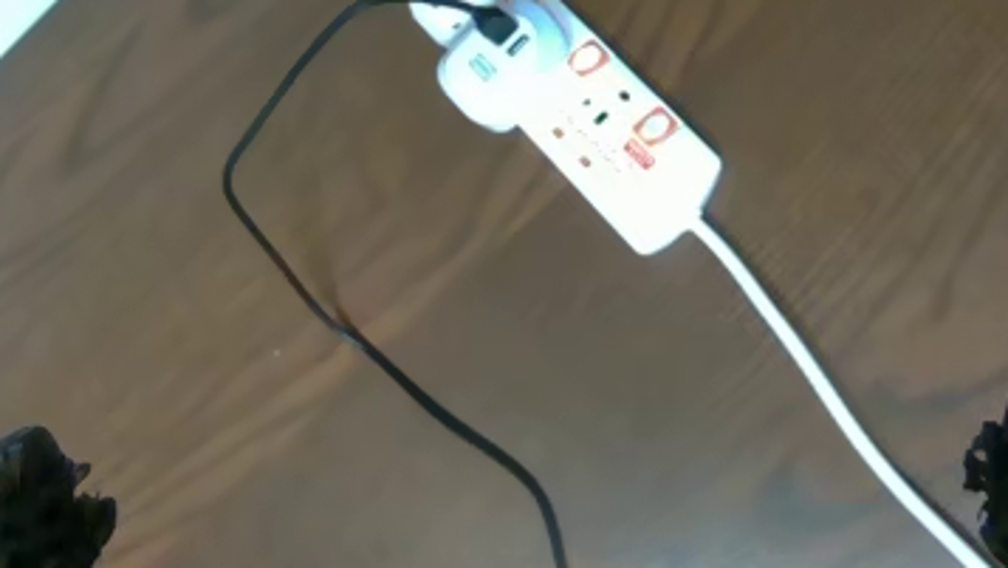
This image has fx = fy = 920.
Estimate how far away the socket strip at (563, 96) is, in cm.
49.8
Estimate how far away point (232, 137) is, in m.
0.588
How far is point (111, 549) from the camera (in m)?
0.557
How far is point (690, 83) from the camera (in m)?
0.508
